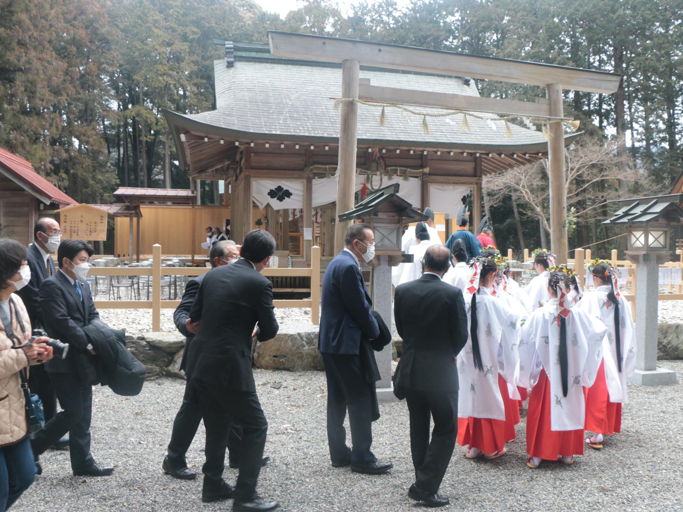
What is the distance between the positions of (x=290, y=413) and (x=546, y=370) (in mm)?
2346

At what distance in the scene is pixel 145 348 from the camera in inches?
230

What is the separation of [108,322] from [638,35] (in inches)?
1029

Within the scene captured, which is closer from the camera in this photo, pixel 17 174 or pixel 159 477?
pixel 159 477

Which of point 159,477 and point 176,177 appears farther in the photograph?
point 176,177

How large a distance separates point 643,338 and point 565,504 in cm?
360

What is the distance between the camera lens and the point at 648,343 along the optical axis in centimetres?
588

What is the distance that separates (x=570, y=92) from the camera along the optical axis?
2617 centimetres

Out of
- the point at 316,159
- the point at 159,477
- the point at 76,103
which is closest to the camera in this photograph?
the point at 159,477

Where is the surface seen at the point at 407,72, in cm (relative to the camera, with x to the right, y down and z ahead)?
(192, -529, 1493)

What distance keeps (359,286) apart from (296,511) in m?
1.36

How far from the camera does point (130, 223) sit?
1608 centimetres

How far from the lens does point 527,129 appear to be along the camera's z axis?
515 inches

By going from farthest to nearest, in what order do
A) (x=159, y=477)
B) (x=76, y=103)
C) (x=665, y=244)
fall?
1. (x=76, y=103)
2. (x=665, y=244)
3. (x=159, y=477)

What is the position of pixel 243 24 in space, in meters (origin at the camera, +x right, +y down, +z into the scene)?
(-5.69, -13.46, 30.10)

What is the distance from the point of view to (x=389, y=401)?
5170 mm

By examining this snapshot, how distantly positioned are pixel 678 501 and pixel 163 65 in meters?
26.9

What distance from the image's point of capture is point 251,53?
1568cm

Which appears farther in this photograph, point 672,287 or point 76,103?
point 76,103

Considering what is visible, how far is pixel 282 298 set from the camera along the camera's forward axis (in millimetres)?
9772

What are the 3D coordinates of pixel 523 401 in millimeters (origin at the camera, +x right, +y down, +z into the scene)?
(1875, 1497, 5317)

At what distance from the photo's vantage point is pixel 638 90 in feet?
81.0

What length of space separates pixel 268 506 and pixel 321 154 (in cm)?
862
